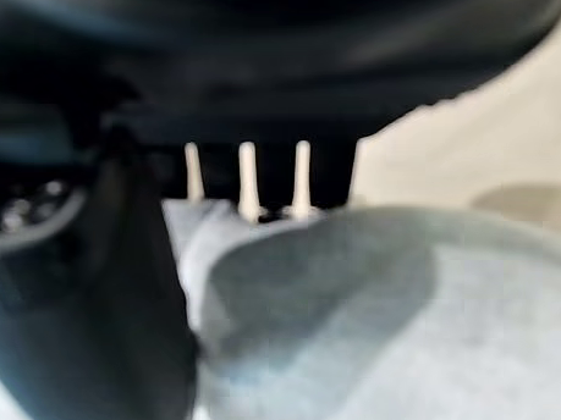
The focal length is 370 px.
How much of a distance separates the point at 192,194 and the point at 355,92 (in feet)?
0.244

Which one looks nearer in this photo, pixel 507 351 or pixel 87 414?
pixel 87 414

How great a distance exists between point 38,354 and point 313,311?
2.78 inches

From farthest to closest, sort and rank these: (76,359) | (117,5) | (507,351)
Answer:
(507,351) → (76,359) → (117,5)

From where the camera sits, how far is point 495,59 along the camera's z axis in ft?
0.222

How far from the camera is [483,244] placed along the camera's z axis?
0.122 m

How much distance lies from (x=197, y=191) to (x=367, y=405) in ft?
0.276

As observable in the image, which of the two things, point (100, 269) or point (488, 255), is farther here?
point (488, 255)

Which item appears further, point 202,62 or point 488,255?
point 488,255

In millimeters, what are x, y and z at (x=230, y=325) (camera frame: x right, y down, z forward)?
(-15, 35, 111)

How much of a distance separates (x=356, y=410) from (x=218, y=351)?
1.67 inches

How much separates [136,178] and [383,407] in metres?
0.089

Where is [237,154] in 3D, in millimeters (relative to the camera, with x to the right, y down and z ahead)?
(-13, -17, 112)

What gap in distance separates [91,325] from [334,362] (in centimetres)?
6.8

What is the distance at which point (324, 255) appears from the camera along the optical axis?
0.120m

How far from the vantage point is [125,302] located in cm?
7.1

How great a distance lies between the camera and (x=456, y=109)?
0.315 m

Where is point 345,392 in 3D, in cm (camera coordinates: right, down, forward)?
(1.8, 5.2, 10.5)

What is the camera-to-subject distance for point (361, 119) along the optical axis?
7.6 centimetres

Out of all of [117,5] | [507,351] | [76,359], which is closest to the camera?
[117,5]

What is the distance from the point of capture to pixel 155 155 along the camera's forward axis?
0.328 feet

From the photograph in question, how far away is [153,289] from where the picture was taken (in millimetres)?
78

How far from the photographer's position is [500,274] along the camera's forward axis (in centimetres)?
11.7
